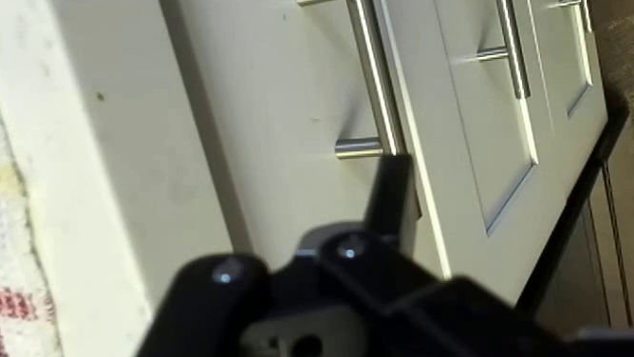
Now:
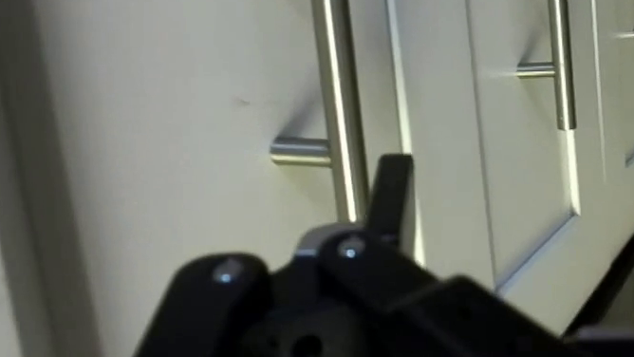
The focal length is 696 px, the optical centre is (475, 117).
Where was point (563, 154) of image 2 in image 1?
[519, 117]
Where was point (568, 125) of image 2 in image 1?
[524, 95]
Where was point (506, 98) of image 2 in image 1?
[472, 78]
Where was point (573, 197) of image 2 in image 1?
[531, 150]
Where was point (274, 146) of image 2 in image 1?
[337, 147]
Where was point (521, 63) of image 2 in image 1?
[480, 49]
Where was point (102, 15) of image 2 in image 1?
[236, 79]
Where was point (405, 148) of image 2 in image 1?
[413, 133]
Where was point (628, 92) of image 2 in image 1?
[562, 54]
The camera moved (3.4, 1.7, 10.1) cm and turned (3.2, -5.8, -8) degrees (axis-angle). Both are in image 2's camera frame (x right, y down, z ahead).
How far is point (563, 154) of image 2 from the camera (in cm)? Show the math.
Same point in image 1: (519, 117)
Lens distortion: small
Corrected for the turn = (519, 117) rotated by (-3.2, 5.8, 8) degrees = (587, 167)
Disparity in x = 587 − 563 = 24 px
Pixels from centre = 587 − 475 = 112 px
Depth = (focal length × move right − pixels from centre × move ahead) ÷ disparity = (696 × 3.4 − 112 × 10.1) ÷ 24 = (2366.4 − 1131.2) ÷ 24 = 1235.2 ÷ 24 = 51.5 cm
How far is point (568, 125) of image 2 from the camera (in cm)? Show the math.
Same point in image 1: (524, 95)
Lens distortion: small
Corrected for the turn = (524, 95) rotated by (-3.2, 5.8, 8) degrees = (595, 146)
Disparity in x = 595 − 568 = 27 px
Pixels from centre = 595 − 475 = 120 px
Depth = (focal length × move right − pixels from centre × move ahead) ÷ disparity = (696 × 3.4 − 120 × 10.1) ÷ 27 = (2366.4 − 1212) ÷ 27 = 1154.4 ÷ 27 = 42.8 cm
